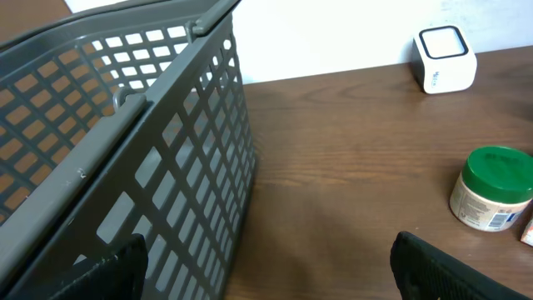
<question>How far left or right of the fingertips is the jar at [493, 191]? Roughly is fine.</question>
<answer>It's 0.24 metres to the right.</answer>
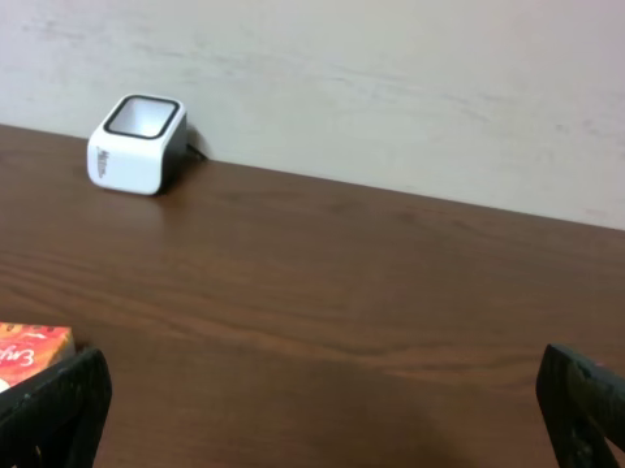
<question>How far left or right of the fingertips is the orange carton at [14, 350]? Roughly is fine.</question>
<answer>It's 0.18 metres to the left.</answer>
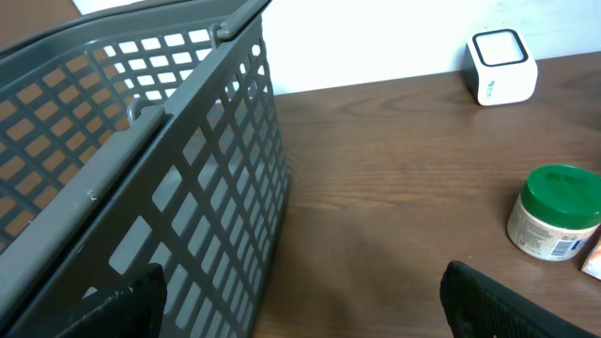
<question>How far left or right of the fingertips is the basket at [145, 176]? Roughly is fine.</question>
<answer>It's 0.07 metres to the left.</answer>
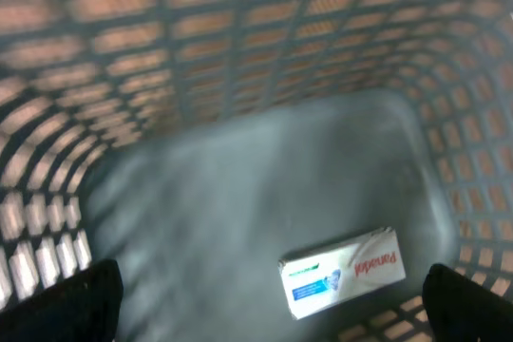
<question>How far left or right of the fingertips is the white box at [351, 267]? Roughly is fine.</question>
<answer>It's 0.07 metres to the right.</answer>
